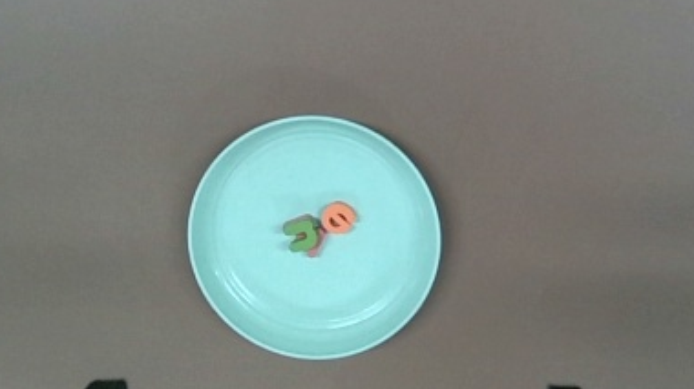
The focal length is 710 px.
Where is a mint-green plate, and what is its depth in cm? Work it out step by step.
Location: (325, 305)
Edges: (189, 237), (439, 237)
Apparent span = 439 - 189 = 250 px
Real span: about 19.8 cm
Depth = focal length * real span / apparent span = 710 * 19.8 / 250 = 56.2 cm
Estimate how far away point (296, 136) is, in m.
0.557
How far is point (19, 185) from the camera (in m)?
0.583
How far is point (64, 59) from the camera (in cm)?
56.3
